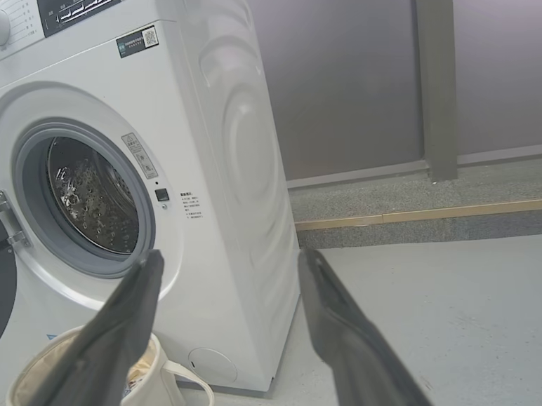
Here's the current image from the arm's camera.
Operator: How far is pixel (302, 142) from where the picture was taken, in centimetres? Leave out the unit.
Robot: 148.2
Operator: Can you tell how far pixel (260, 364) is from the camera, in centimetres? Leave out the unit.
Robot: 66.1
Operator: Let me know the depth of the basket seen at (153, 396). In centimetres, please. Leave out the unit.
Robot: 55.9
Operator: Roughly how far is pixel (254, 143) from the basket seen at (153, 396) in the actual scene, in centimetres? Leave out the unit.
Robot: 51.7
Operator: Find the depth of pixel (116, 157). In centimetres, please. Leave out the unit.
Robot: 56.1
Operator: For my depth test, please say which of pixel (254, 143) and pixel (192, 152) is the farther object.
Robot: pixel (254, 143)
